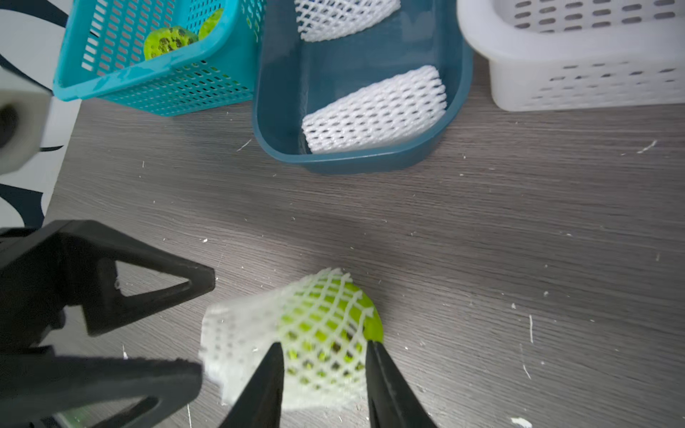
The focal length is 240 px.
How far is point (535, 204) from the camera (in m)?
0.17
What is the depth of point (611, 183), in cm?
15.9
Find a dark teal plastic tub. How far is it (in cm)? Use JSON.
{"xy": [310, 75], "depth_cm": 25.7}
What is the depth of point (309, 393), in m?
0.14
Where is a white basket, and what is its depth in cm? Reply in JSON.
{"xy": [574, 54], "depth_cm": 9.2}
